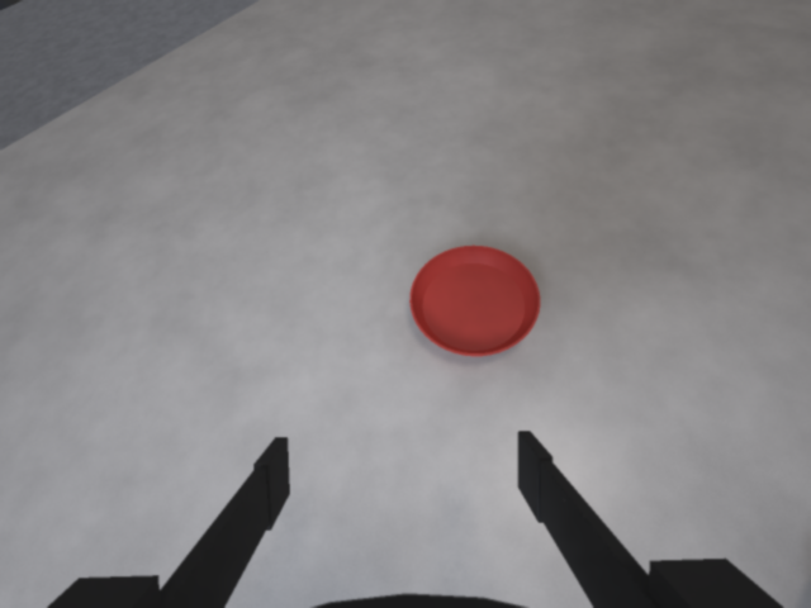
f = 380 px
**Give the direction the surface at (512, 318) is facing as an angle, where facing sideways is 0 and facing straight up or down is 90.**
Approx. 90 degrees

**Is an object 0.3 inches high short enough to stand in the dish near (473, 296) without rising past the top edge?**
Yes

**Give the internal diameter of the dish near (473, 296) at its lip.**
Approx. 3.5 inches

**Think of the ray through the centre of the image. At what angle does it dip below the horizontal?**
Approx. 59 degrees

